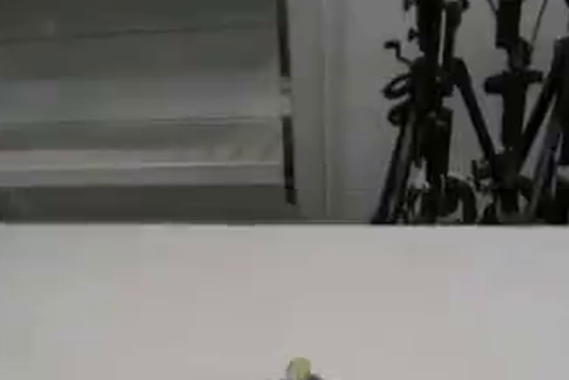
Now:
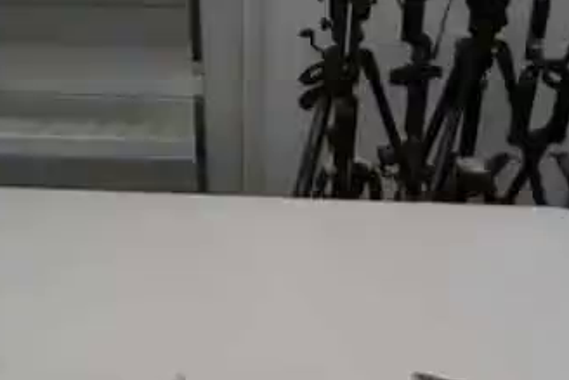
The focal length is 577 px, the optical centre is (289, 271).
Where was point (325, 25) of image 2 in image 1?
[412, 35]
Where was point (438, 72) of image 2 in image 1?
[537, 77]
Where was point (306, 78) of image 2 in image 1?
[389, 91]
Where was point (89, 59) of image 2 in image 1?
[171, 85]
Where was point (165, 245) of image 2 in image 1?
[276, 284]
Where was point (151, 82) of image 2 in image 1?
[233, 104]
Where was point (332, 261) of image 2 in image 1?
[461, 299]
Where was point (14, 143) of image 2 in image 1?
[104, 172]
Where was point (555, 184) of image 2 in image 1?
out of view
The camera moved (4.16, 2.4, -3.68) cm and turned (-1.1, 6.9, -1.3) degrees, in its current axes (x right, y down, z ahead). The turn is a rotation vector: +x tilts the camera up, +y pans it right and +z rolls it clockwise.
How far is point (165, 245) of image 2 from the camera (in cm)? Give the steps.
Match in image 1: (276, 284)
Lens distortion: small
Without the rotation = (276, 284) rotated by (1.1, -6.9, 1.3) degrees = (206, 272)
Disparity in x = 206 - 165 = 41 px
Pixels from centre = 206 - 289 = -83 px
Depth = (focal length * move right - pixels from centre * move ahead) / disparity = (577 * 4.16 - (-83) * (-3.68)) / 41 = (2400.32 - 305.44) / 41 = 2094.88 / 41 = 51.1 cm
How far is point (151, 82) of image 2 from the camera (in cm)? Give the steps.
Match in image 1: (233, 104)
Lens distortion: small
Without the rotation = (233, 104) rotated by (1.1, -6.9, 1.3) degrees = (165, 87)
Disparity in x = 165 - 151 = 14 px
Pixels from centre = 165 - 289 = -124 px
Depth = (focal length * move right - pixels from centre * move ahead) / disparity = (577 * 4.16 - (-124) * (-3.68)) / 14 = (2400.32 - 456.32) / 14 = 1944 / 14 = 138.9 cm
